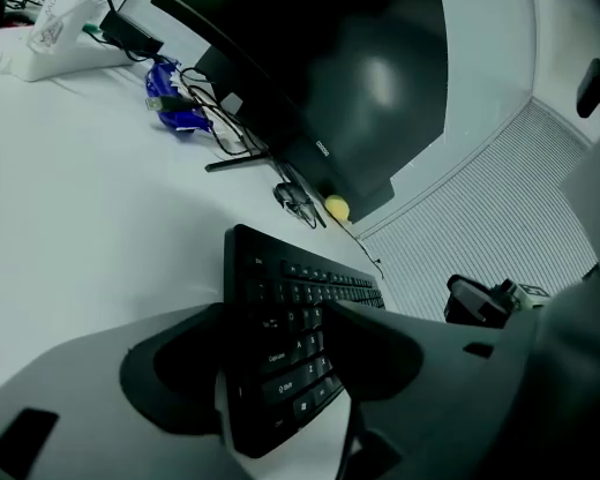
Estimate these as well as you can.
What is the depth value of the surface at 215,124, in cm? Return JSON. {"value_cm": 16.6}
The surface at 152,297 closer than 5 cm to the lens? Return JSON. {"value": false}
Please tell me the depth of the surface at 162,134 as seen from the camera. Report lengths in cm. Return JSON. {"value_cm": 12.9}
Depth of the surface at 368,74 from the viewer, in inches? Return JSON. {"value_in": 7.5}
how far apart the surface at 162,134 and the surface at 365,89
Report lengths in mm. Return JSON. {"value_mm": 298}
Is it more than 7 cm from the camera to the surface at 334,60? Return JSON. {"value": true}
